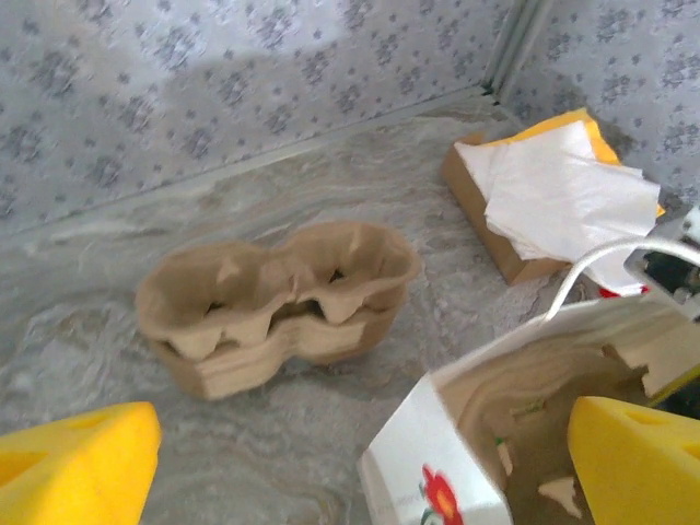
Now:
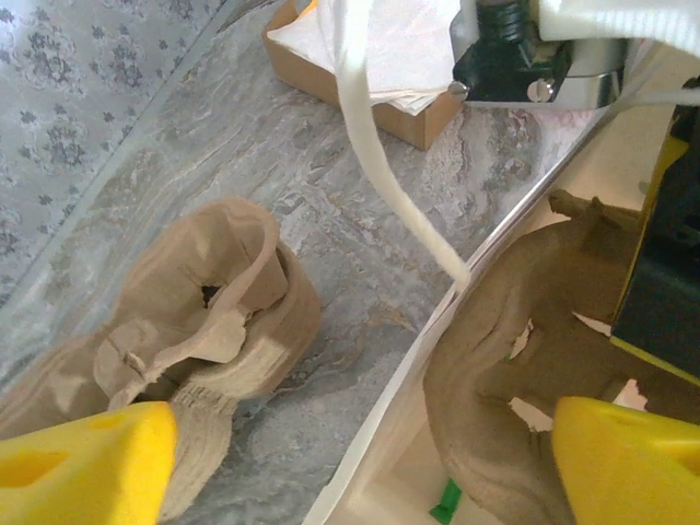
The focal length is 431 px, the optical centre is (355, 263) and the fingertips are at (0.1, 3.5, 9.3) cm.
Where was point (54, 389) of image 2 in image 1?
[222, 265]
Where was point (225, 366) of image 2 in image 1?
[327, 324]
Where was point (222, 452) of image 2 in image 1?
[264, 379]
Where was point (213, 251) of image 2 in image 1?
[357, 252]
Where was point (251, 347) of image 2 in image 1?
[350, 323]
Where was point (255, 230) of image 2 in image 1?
[400, 259]
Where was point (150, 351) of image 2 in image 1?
[307, 284]
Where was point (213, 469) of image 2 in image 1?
[250, 386]
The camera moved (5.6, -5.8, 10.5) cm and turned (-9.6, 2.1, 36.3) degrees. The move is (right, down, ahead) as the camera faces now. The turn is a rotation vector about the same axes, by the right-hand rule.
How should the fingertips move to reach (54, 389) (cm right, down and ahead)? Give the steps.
In image 1: (222, 265)
Lens distortion: small
Without the rotation = (222, 265) rotated by (9.6, -2.1, -36.3) degrees = (211, 281)
Parallax in x = 211 - 54 = 157 px
Pixels from centre = 211 - 355 = -144 px
Depth = (focal length * move right - pixels from centre * move ahead) / parallax = (431 * 5.6 - (-144) * 10.5) / 157 = (2413.6 - (-1512)) / 157 = 3925.6 / 157 = 25.0 cm
Right of the camera ~ -17.7 cm
Down from the camera ~ 7.5 cm
From the fingertips = (right, down, depth) - fingertips = (-17.7, 7.5, 25.0) - (0.1, 3.5, 9.3) = (-17.8, 4.0, 15.7) cm
Between the fingers? no
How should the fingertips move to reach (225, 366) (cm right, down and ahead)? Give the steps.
In image 1: (327, 324)
Lens distortion: small
Without the rotation = (327, 324) rotated by (9.6, -2.1, -36.3) degrees = (332, 266)
Parallax in x = 332 - 225 = 107 px
Pixels from centre = 332 - 355 = -23 px
Depth = (focal length * move right - pixels from centre * move ahead) / parallax = (431 * 5.6 - (-23) * 10.5) / 107 = (2413.6 - (-241.5)) / 107 = 2655.1 / 107 = 24.8 cm
Right of the camera = (x - centre x) * depth / focal length = (225 - 355) * 24.8 / 431 = -7.5 cm
Down from the camera = (y - centre y) * depth / focal length = (366 - 263) * 24.8 / 431 = 5.9 cm
From the fingertips = (right, down, depth) - fingertips = (-7.5, 5.9, 24.8) - (0.1, 3.5, 9.3) = (-7.6, 2.4, 15.5) cm
Between the fingers? no
